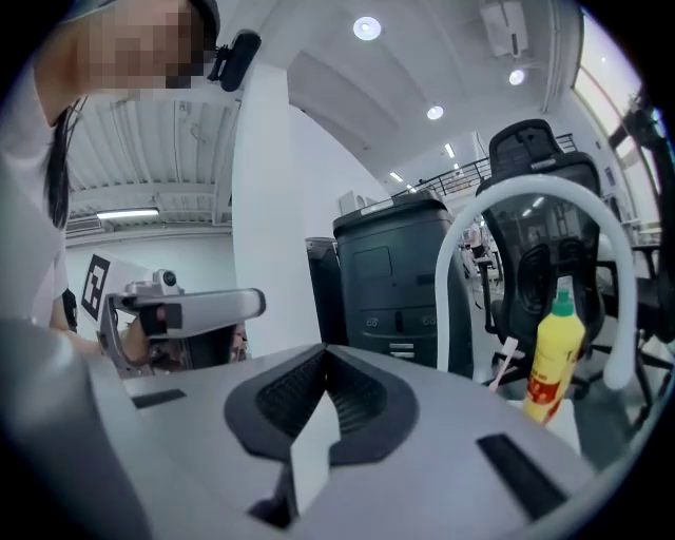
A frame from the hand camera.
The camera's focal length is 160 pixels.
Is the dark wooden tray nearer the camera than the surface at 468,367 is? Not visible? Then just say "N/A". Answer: N/A
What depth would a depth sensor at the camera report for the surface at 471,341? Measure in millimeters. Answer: 486 mm.
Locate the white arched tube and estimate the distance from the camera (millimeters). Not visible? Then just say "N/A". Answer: 443,286, 167 mm
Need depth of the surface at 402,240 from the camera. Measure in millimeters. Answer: 574 mm.
